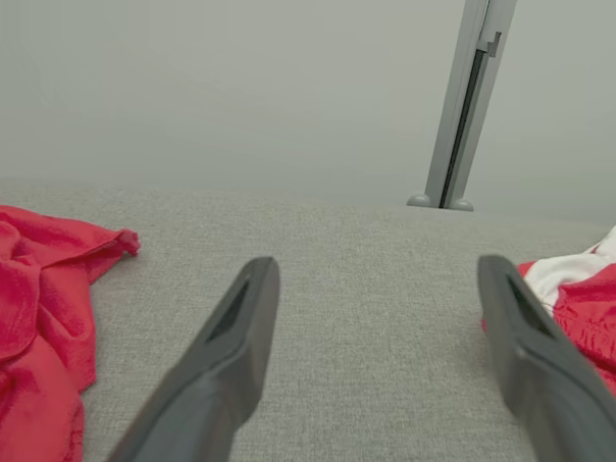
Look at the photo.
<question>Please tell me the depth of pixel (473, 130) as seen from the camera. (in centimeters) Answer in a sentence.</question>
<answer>The distance from the camera to pixel (473, 130) is 74.8 centimeters.</answer>
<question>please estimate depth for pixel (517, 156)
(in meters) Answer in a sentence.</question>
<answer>In this image, the depth of pixel (517, 156) is roughly 0.762 meters.</answer>
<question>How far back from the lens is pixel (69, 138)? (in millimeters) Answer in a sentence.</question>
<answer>Relative to the camera, pixel (69, 138) sits at a depth of 777 millimeters.</answer>
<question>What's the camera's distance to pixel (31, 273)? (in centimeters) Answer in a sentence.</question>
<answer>Pixel (31, 273) appears at a camera distance of 26.3 centimeters.</answer>
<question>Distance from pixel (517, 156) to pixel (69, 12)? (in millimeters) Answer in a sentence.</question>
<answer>Pixel (69, 12) and pixel (517, 156) are 663 millimeters apart.</answer>
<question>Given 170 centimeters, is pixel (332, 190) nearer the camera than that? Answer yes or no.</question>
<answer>Yes.</answer>
